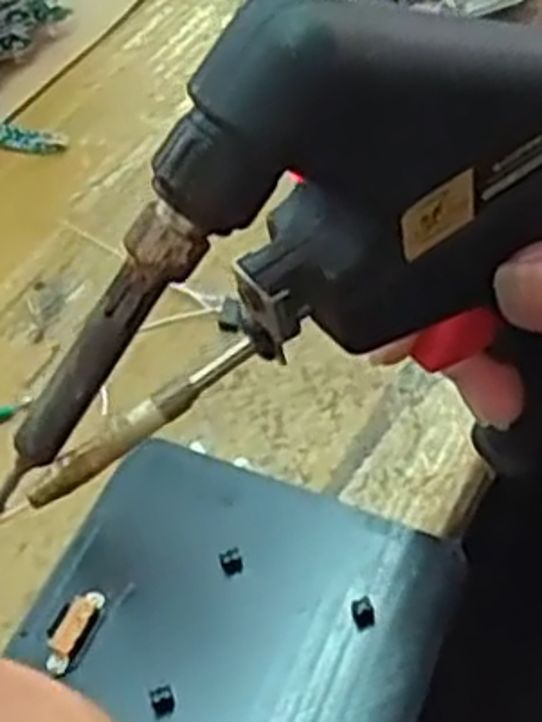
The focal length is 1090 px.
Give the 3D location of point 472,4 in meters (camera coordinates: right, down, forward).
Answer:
(0.095, -0.167, 0.496)

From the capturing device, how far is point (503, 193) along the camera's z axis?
21.2 centimetres

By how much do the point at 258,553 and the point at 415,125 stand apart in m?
0.181

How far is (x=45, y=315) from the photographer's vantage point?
1.334ft

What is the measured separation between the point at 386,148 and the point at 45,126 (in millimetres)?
323

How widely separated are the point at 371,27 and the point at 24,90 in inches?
13.66

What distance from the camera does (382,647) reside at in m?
0.317

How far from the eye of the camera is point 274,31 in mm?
165

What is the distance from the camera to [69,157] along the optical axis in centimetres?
46.9

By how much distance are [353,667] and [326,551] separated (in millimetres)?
35

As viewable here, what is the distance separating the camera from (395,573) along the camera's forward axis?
0.330 meters

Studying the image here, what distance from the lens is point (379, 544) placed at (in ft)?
1.104

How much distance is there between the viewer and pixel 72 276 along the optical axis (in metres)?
0.420

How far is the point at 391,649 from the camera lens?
12.48 inches

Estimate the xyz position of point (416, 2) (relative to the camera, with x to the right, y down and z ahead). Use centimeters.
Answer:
(7.0, -17.1, 50.4)

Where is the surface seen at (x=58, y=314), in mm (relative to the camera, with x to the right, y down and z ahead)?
(-80, -18, 407)
